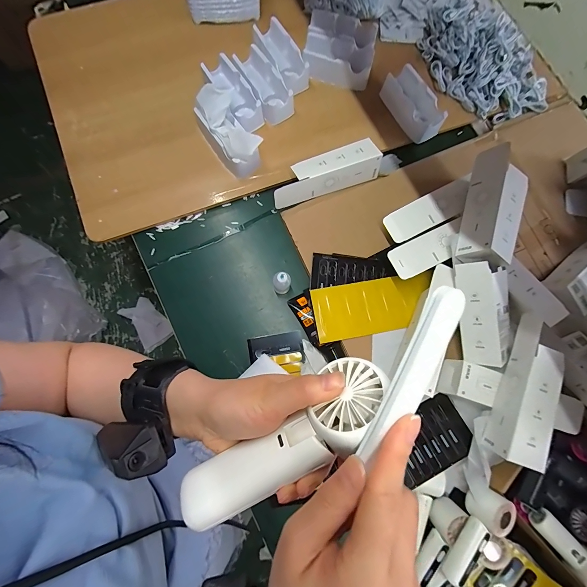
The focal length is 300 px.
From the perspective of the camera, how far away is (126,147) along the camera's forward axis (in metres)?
0.651

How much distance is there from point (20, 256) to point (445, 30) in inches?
61.98

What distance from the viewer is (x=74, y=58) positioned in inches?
27.01

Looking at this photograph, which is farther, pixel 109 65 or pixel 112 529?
pixel 109 65

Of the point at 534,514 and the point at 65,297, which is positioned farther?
the point at 65,297

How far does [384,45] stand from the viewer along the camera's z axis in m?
0.761

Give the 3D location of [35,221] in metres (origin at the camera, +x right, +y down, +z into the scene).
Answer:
(-1.140, -0.319, 1.305)

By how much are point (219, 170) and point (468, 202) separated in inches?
20.44

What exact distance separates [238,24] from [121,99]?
1.134 ft

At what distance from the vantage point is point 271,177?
66.6cm

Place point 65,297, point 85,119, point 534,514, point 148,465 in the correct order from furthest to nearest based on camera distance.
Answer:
point 65,297 > point 85,119 > point 534,514 > point 148,465

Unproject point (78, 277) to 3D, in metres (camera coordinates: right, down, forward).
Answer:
(-0.929, -0.071, 1.280)

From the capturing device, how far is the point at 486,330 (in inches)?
20.64

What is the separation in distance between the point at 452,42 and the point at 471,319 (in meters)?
0.704

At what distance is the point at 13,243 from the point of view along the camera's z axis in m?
1.152

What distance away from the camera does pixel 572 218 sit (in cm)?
67.7

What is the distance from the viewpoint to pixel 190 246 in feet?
2.085

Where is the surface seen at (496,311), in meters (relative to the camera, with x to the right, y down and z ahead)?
(0.353, 0.031, 0.513)

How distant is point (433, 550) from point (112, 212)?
890mm

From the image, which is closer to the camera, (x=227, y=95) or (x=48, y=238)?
(x=227, y=95)

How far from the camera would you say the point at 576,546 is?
0.496 metres

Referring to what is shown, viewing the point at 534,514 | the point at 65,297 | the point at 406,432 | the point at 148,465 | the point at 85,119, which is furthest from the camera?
the point at 65,297

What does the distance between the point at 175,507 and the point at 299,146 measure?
2.242ft
